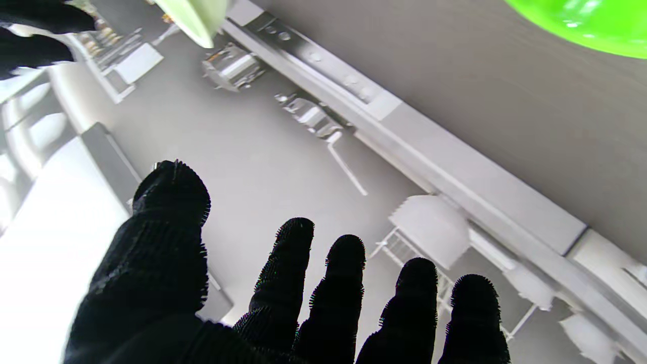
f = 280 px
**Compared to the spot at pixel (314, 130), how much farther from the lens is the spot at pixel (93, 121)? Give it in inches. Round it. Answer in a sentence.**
Taking the spot at pixel (314, 130) as the reference, the spot at pixel (93, 121) is farther away by 4 in.

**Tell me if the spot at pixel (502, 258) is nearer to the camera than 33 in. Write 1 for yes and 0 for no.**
1

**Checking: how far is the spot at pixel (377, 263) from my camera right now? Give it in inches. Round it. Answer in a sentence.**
In this image, the depth of the spot at pixel (377, 263) is roughly 16 in.

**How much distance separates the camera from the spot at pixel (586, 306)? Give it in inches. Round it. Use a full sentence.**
The camera's distance to the spot at pixel (586, 306) comes out to 13 in.

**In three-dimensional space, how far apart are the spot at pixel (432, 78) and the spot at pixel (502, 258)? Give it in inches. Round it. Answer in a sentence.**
The direct distance between the spot at pixel (432, 78) and the spot at pixel (502, 258) works out to 10 in.

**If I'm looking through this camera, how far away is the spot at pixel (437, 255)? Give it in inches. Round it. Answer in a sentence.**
The spot at pixel (437, 255) has a depth from the camera of 15 in.

